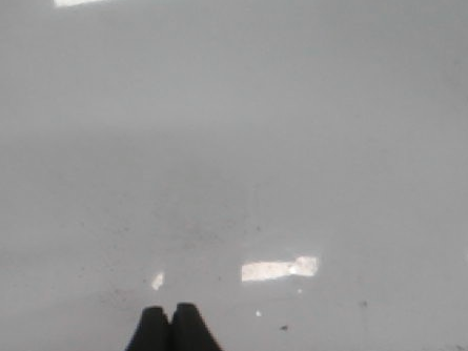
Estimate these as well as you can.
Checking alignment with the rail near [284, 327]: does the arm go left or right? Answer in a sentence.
Relative to the gripper, the rail near [284, 327] is on the right.
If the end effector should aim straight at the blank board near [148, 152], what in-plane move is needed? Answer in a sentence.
Before approaching the blank board near [148, 152], the arm must first move 0.7 centimeters to the left and 3.1 centimeters up.
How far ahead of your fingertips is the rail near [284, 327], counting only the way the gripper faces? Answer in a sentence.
Along the tool axis, the rail near [284, 327] sits beyond the tool tip by 3.1 centimeters.
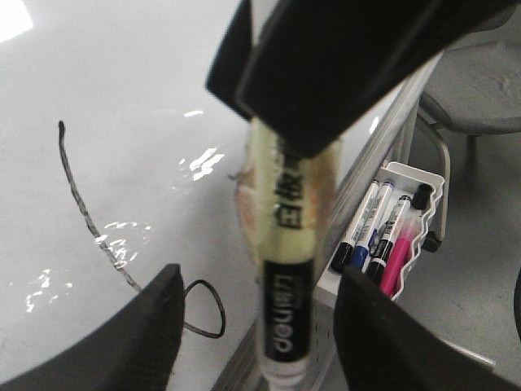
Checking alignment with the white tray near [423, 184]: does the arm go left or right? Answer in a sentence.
Relative to the gripper, the white tray near [423, 184] is on the right.
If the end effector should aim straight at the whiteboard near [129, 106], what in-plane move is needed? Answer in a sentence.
Before approaching the whiteboard near [129, 106], the arm must first move 6.3 centimeters to the left and 3.5 centimeters up.
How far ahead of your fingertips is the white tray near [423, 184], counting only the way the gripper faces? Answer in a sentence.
Along the tool axis, the white tray near [423, 184] sits beyond the tool tip by 37.6 centimeters.
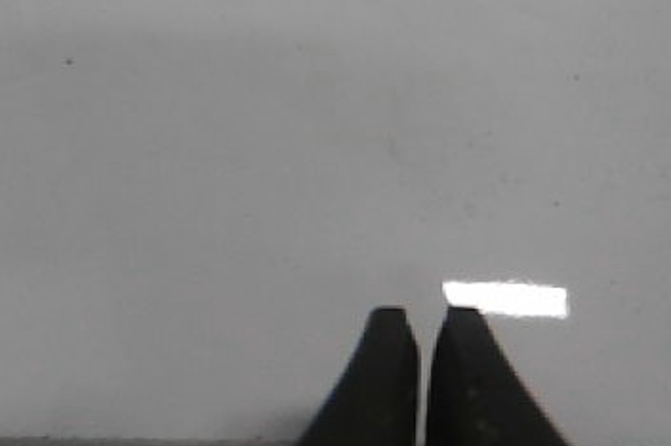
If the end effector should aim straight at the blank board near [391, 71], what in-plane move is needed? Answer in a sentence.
Before approaching the blank board near [391, 71], the arm must first move 0.5 centimeters to the left and 2.2 centimeters up.
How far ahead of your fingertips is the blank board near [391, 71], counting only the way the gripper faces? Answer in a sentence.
Along the tool axis, the blank board near [391, 71] sits beyond the tool tip by 5.3 centimeters.
